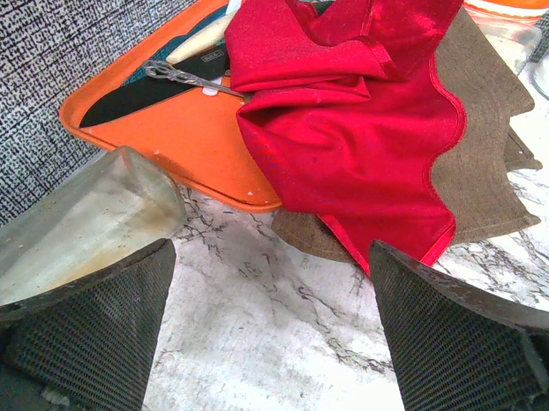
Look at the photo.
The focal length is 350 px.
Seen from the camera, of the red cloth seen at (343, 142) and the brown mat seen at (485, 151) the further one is the brown mat.
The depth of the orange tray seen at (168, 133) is 11.5 in.
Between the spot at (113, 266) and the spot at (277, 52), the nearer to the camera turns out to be the spot at (113, 266).
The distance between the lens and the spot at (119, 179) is 9.6 in.
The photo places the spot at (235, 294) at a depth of 8.6 in.
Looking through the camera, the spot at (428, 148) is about 10.1 in away.
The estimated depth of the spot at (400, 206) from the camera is 9.3 in.
